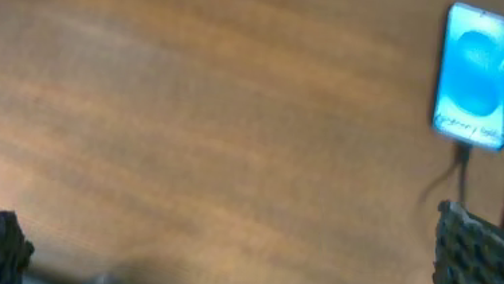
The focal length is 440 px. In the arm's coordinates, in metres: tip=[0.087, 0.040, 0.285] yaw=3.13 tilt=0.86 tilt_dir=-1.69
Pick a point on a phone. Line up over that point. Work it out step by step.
Phone: pixel (472, 92)
Where the gripper would land: (185, 252)
Gap right in the picture: about 0.288 m
Gap up in the picture: about 0.158 m
Picture right, in the arm's axes = (cos(yaw), sin(yaw)) = (cos(3.13), sin(3.13)) = (-1.000, 0.012)
Picture up, in the arm's axes = (-sin(yaw), cos(yaw)) = (-0.012, -1.000)
Move = gap right * picture right + gap up * picture up = 0.288 * (-1.000, 0.012) + 0.158 * (-0.012, -1.000) = (-0.290, -0.155) m
New position = tip + move = (0.087, 0.040) + (-0.290, -0.155) = (-0.203, -0.115) m
Length of the move = sqrt((-0.290)^2 + (-0.155)^2) = 0.329 m
Lined up to begin with (within 0.02 m)? 0.329 >= 0.02, so no
